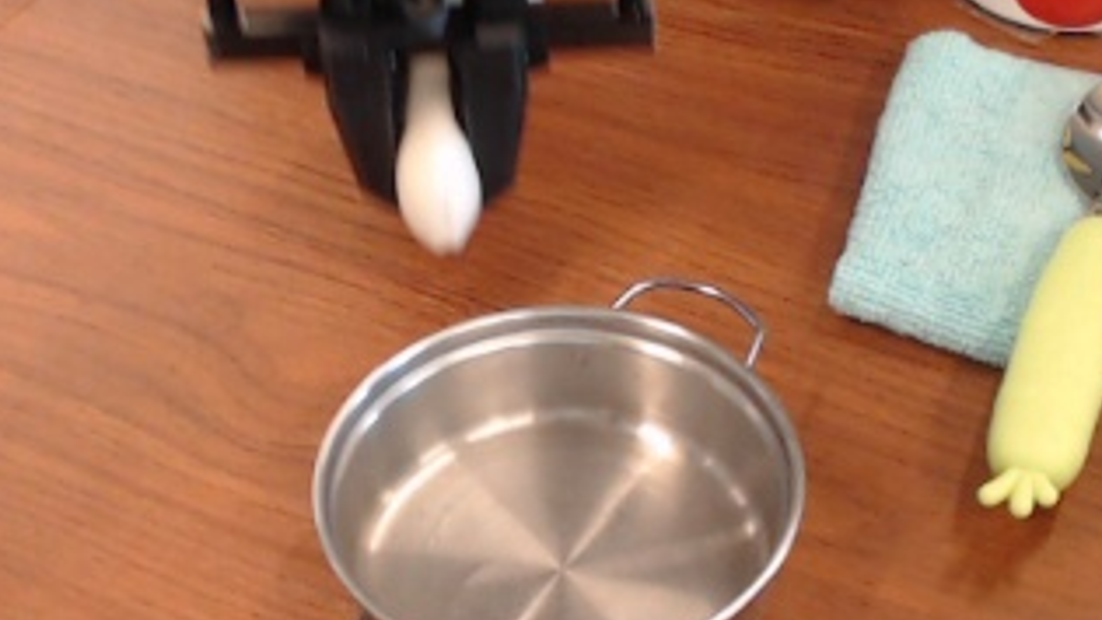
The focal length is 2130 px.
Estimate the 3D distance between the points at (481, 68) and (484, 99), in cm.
0.9
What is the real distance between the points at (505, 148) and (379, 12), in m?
0.042
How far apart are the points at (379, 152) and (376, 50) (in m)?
0.029
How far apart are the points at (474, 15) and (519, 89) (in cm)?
1.9
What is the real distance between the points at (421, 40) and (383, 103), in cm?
1.7
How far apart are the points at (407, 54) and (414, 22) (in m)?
0.008
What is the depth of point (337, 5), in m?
0.470
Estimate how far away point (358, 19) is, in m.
0.470
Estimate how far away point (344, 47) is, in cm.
46.7
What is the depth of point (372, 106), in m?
0.479
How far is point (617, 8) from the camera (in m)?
0.476
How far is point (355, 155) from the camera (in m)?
0.490
